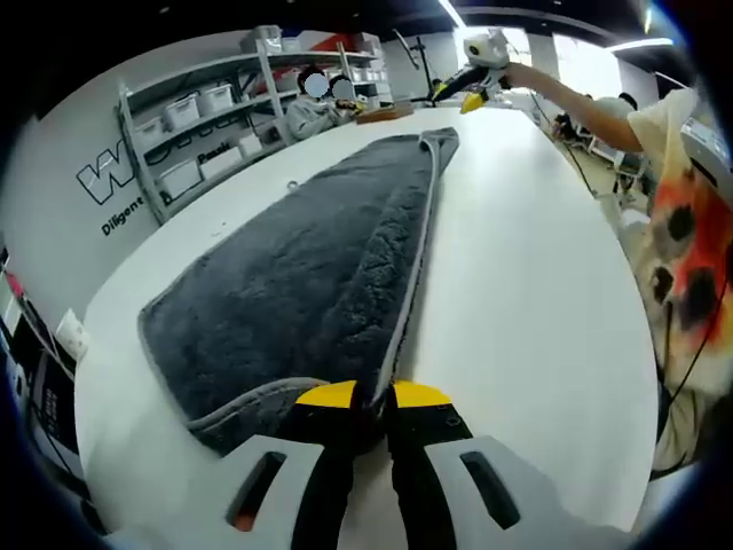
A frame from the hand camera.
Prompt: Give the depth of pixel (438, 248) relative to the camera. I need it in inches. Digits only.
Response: 8.2

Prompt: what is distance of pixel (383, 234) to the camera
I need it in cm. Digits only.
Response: 22.6

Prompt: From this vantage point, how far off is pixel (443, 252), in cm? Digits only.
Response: 20.1

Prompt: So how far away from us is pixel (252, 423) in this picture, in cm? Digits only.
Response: 10.7

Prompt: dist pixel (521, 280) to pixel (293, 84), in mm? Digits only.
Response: 3256

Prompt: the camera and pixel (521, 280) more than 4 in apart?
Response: Yes

